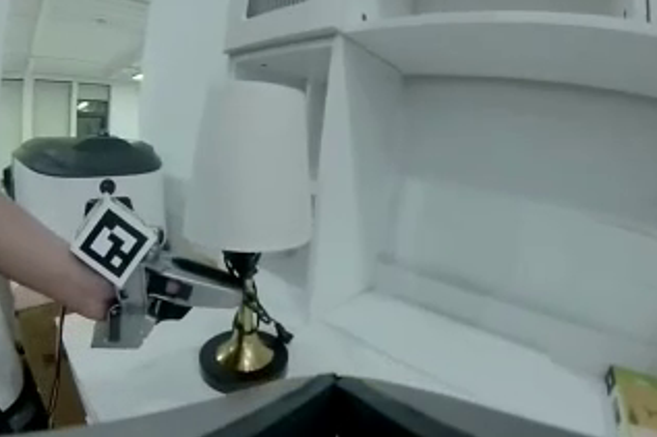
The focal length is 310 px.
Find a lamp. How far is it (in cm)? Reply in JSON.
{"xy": [249, 197], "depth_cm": 31.4}
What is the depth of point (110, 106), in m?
3.162
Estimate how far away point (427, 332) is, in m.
0.561
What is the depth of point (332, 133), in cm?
48.3
